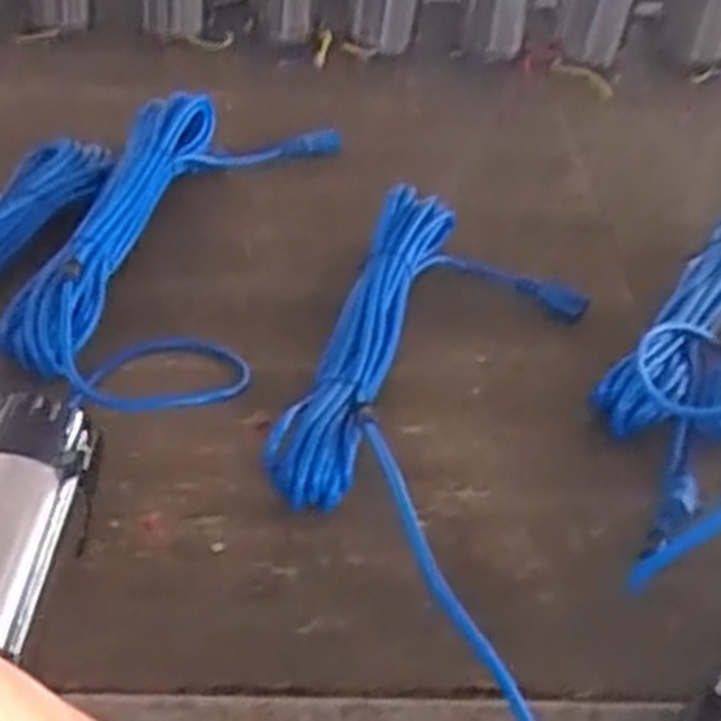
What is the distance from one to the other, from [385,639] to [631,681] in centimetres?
15.7

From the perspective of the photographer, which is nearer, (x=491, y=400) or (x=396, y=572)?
(x=396, y=572)

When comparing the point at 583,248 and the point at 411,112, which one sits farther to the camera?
the point at 411,112

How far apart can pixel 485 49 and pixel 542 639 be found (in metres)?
0.78

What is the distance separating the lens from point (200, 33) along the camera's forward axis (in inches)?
50.48

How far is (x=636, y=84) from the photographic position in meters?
1.30

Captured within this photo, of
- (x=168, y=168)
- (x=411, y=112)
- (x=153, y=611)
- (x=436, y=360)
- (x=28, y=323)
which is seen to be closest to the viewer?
(x=153, y=611)

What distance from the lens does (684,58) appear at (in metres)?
1.29

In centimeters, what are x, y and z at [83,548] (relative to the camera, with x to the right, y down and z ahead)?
(-18.4, 12.5, 73.1)

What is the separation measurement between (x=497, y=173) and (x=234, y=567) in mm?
527

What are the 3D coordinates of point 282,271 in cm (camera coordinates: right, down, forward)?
(-6.8, -7.7, 95.6)

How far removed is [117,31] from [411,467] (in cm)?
73.7

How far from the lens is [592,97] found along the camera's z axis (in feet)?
3.88

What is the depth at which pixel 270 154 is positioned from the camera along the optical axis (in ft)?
3.60

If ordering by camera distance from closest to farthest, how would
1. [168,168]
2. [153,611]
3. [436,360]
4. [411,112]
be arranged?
[153,611], [436,360], [168,168], [411,112]

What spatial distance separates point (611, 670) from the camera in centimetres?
71.2

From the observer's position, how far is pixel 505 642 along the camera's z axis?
28.54 inches

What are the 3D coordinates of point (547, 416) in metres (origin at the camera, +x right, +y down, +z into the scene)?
(0.145, 0.043, 0.866)

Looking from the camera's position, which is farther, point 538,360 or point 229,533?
point 538,360

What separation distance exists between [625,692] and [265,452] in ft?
0.91

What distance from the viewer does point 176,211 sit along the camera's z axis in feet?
3.41

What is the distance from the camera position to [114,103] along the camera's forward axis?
1.18m

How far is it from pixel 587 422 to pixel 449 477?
0.409ft
